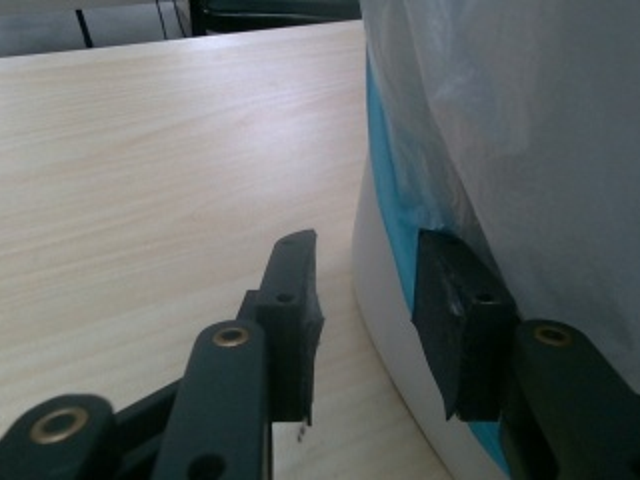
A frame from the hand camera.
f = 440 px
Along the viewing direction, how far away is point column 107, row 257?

19.6 cm.

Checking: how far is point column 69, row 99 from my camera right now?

26.8 cm.

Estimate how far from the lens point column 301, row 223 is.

22.0 cm.

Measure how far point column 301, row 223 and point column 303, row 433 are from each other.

10.1 cm.

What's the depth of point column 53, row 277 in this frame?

18.6 cm.

